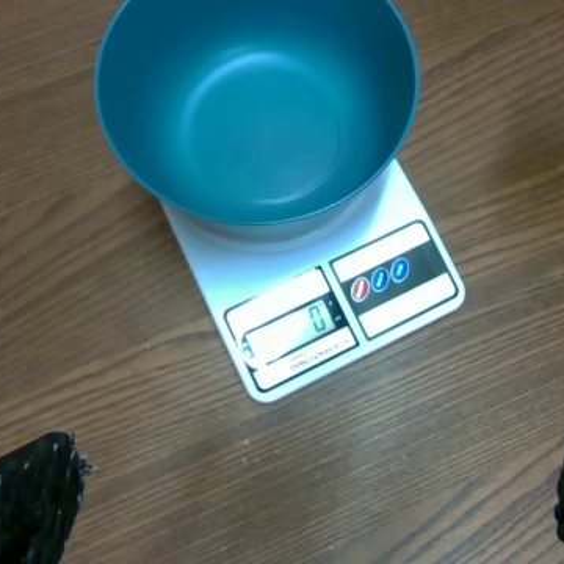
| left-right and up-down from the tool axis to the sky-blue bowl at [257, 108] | 0.046m to the left, 0.029m up |
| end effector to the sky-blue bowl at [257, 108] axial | 0.270m |
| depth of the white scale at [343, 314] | 0.319m |
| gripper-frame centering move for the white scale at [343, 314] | 0.009m to the right, 0.085m down |
